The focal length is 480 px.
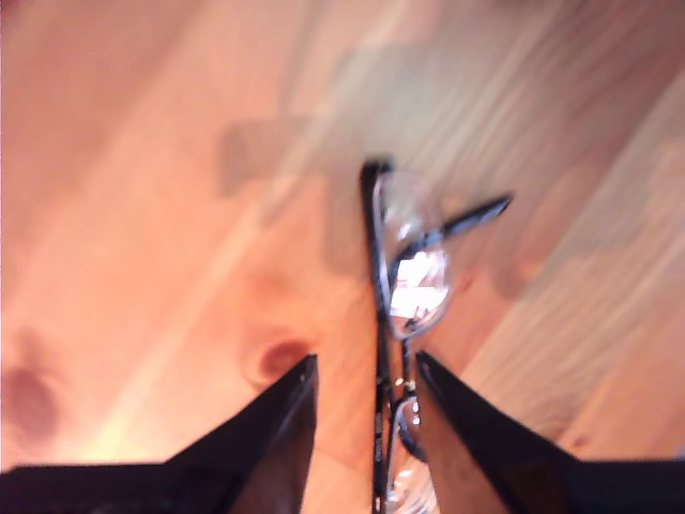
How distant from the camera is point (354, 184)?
159mm

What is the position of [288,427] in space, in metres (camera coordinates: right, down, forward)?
(-0.012, 0.033, 0.098)

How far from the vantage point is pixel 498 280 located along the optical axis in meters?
0.166

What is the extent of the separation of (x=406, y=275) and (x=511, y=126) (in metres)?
0.059

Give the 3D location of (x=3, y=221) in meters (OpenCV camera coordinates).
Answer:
(-0.111, -0.013, 0.156)

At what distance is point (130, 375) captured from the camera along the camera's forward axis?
0.165 metres

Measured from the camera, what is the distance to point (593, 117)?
160mm

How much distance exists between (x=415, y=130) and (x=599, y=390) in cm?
11.3

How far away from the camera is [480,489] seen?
82 millimetres

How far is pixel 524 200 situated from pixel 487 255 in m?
0.022

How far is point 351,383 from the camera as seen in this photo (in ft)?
0.555

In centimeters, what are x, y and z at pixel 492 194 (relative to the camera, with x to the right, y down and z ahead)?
(4.8, -2.3, 16.2)

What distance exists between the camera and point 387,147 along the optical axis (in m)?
0.158

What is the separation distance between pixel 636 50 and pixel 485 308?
0.097 m

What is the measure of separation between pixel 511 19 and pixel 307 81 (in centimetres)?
6.7

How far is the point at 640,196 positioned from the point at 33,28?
0.202 m

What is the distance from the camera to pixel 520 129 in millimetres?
159

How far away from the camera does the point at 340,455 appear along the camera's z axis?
6.80 inches
